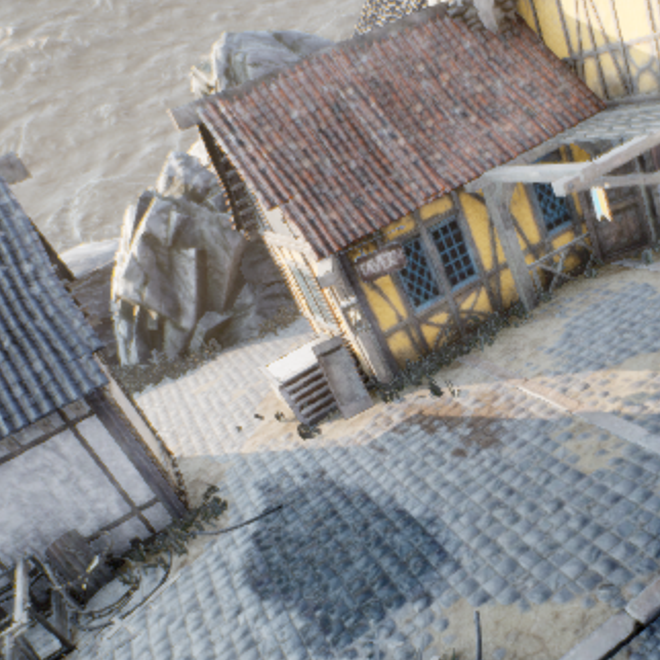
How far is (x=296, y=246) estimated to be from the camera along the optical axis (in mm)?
12970

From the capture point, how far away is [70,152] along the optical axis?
221 ft

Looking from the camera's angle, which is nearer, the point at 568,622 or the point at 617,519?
the point at 568,622

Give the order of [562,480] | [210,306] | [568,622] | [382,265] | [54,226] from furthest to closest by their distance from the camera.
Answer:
[54,226]
[210,306]
[382,265]
[562,480]
[568,622]

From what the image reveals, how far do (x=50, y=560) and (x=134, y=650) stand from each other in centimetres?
223

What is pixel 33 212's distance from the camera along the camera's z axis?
190 feet

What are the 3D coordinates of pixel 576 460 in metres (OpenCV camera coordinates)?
(3.30, 1.74, 8.20)

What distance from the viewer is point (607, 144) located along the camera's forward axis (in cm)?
1283

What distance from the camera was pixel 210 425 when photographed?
15189 millimetres

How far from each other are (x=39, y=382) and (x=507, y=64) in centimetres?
1020

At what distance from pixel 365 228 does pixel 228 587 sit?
6.18 metres

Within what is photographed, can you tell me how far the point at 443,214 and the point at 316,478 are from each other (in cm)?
541

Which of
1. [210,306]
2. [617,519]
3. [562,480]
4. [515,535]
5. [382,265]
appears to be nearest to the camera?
[617,519]

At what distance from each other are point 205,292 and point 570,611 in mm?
16003

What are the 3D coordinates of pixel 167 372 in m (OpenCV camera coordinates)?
(-4.38, 1.28, 19.51)

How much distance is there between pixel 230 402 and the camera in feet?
52.1

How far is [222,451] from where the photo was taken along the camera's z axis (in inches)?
535

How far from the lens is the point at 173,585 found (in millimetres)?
10053

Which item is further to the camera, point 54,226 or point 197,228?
point 54,226

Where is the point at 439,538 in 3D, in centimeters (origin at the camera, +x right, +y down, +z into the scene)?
(143, 269, 812)

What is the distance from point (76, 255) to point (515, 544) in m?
27.1

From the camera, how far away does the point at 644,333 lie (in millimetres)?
10255

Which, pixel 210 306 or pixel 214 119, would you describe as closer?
pixel 214 119
